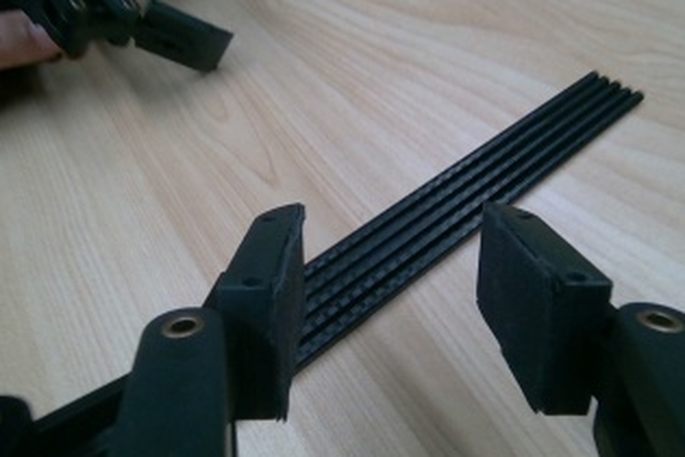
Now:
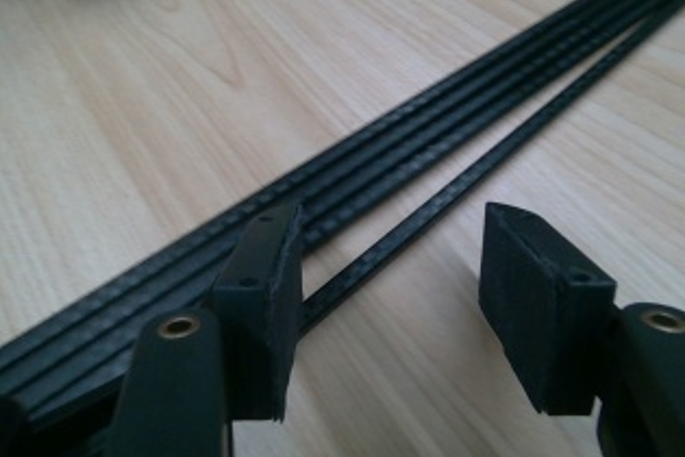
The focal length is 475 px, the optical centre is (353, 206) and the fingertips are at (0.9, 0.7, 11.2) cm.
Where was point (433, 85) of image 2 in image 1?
[429, 181]
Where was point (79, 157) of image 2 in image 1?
[156, 245]
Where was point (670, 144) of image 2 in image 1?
[615, 228]
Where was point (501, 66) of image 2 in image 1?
[483, 163]
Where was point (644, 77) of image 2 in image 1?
[596, 168]
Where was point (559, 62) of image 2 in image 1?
[529, 158]
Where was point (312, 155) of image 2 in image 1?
[333, 243]
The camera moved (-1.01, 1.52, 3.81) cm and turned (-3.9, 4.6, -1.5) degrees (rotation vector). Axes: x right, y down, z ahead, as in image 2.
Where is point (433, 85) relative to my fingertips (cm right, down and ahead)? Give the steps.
Match in image 1: (429, 181)
Lens distortion: small
Corrected for the turn = (429, 181) rotated by (3.9, -4.6, 1.5) degrees = (392, 150)
Shift in y = 150 - 85 = 65 px
Pixels from centre = 150 - 206 = -56 px
Depth = (focal length · move down - pixels from centre · move ahead) / shift = (475 · 1.52 - (-56) · 3.81) / 65 = (722 - (-213.36)) / 65 = 935.36 / 65 = 14.4 cm
Right of the camera = (x - centre x) · depth / focal length = (433 - 353) · 14.4 / 475 = 2.4 cm
Down from the camera = (y - centre y) · depth / focal length = (85 - 206) · 14.4 / 475 = -3.7 cm
From the fingertips = (right, down, depth) - fingertips = (2.4, -3.7, 14.4) - (0.9, 0.7, 11.2) = (1.5, -4.4, 3.2) cm
Between the fingers? no
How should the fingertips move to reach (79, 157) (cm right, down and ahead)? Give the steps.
Match in image 1: (156, 245)
Lens distortion: small
Corrected for the turn = (156, 245) rotated by (3.9, -4.6, 1.5) degrees = (110, 208)
Shift in y = 208 - 157 = 51 px
Pixels from centre = 208 - 206 = 2 px
Depth = (focal length · move down - pixels from centre · move ahead) / shift = (475 · 1.52 - 2 · 3.81) / 51 = (722 - 7.62) / 51 = 714.38 / 51 = 14.0 cm
Right of the camera = (x - centre x) · depth / focal length = (79 - 353) · 14.0 / 475 = -8.1 cm
Down from the camera = (y - centre y) · depth / focal length = (157 - 206) · 14.0 / 475 = -1.4 cm
From the fingertips = (right, down, depth) - fingertips = (-8.1, -1.4, 14.0) - (0.9, 0.7, 11.2) = (-9.0, -2.1, 2.8) cm
Between the fingers? no
